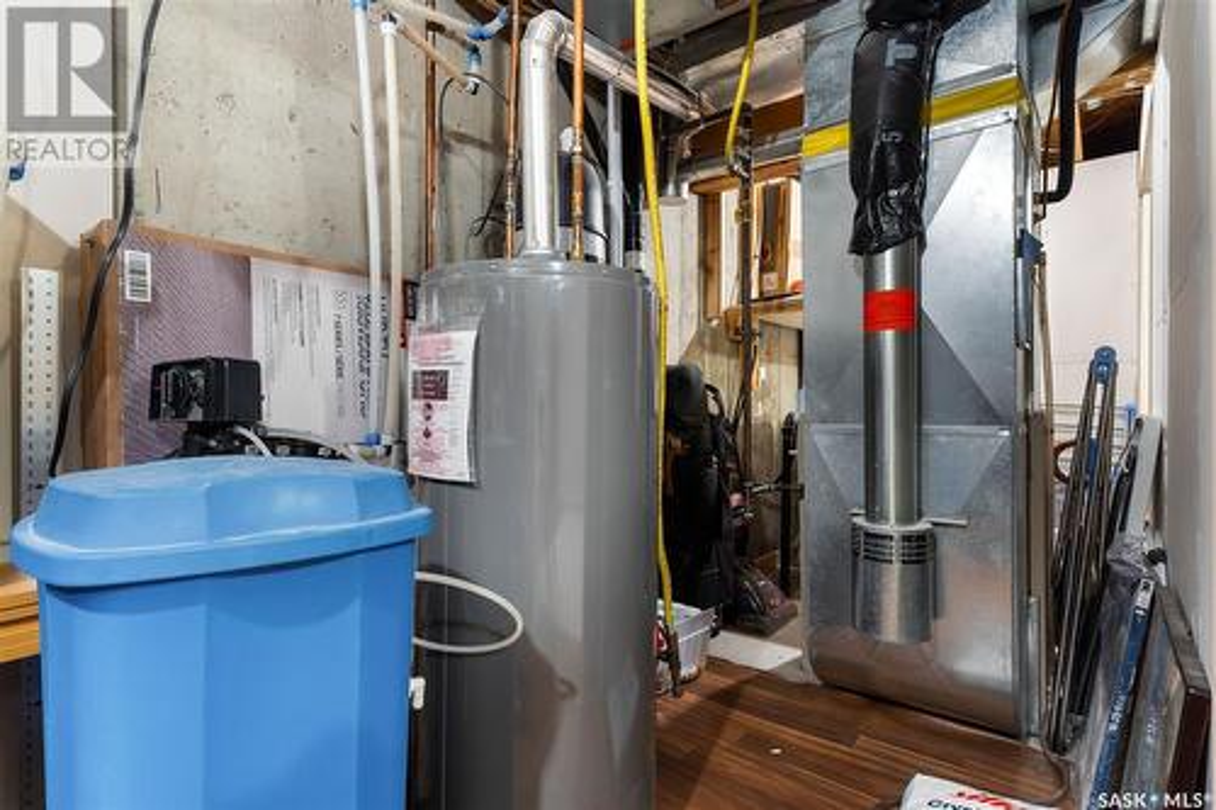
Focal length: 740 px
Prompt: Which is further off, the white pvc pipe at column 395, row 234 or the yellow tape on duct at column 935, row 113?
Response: yellow tape on duct

